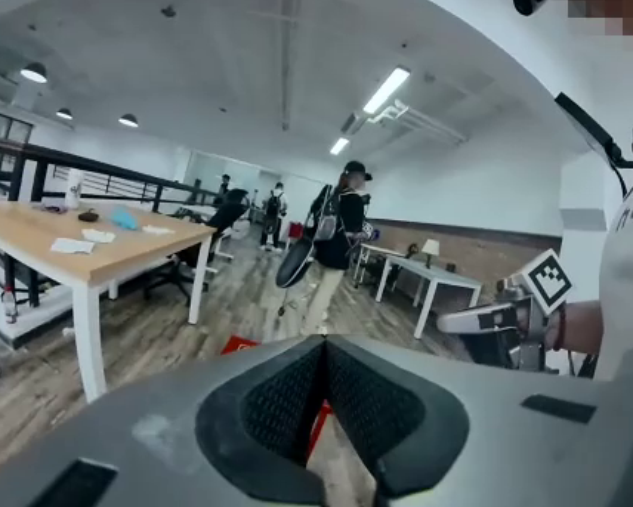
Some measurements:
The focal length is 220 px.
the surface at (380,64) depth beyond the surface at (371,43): 0.5 m.
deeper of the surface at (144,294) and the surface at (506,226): The surface at (506,226).
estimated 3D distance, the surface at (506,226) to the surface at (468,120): 1.8 m.
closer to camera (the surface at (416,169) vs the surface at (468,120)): The surface at (468,120).
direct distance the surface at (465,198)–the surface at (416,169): 1.6 m.
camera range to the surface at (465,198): 2.7 m.
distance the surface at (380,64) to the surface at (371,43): 0.6 m.
